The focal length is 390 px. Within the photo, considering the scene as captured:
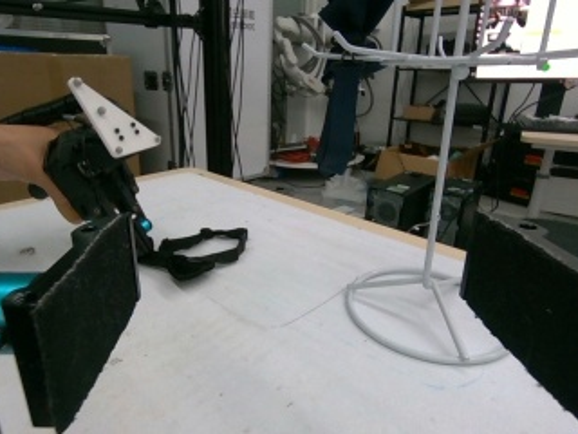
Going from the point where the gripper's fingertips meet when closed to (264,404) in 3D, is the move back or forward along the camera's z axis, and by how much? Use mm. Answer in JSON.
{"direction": "forward", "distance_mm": 134}

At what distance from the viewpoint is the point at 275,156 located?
10.306 feet

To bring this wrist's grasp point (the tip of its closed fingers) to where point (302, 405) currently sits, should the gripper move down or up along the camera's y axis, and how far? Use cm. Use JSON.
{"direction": "down", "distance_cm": 11.2}

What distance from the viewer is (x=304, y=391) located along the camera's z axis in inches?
10.16

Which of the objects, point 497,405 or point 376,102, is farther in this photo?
point 376,102

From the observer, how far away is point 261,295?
0.363m

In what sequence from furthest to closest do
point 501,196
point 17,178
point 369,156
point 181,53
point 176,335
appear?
point 369,156 > point 501,196 > point 181,53 > point 17,178 > point 176,335

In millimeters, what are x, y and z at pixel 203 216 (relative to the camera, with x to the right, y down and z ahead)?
(-121, -1, 543)

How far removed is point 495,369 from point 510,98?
3.116 m

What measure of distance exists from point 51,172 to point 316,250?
28.4 centimetres

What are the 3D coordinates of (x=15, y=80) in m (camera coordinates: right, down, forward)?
(-1.171, -0.585, 1.582)

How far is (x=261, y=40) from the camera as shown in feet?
8.134

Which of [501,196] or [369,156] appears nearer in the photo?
[501,196]

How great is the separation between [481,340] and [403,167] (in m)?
2.499

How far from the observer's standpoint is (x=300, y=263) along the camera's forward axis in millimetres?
425

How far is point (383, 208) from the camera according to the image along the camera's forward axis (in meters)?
1.719

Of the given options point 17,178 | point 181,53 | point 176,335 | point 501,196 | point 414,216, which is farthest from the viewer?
point 501,196

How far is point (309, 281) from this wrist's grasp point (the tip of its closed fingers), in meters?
0.285

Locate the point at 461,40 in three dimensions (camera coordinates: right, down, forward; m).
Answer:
(0.115, -0.118, 0.270)

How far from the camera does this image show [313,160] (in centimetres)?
311.7

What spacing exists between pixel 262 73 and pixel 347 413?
8.413 feet

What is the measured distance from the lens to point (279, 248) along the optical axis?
45.8 centimetres

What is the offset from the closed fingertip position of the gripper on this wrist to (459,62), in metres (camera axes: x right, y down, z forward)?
(0.110, -0.106, 0.149)

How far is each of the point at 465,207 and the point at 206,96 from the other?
1184 mm

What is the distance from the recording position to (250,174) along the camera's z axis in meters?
2.751

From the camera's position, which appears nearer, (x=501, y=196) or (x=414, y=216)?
(x=414, y=216)

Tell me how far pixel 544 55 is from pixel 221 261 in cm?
31.0
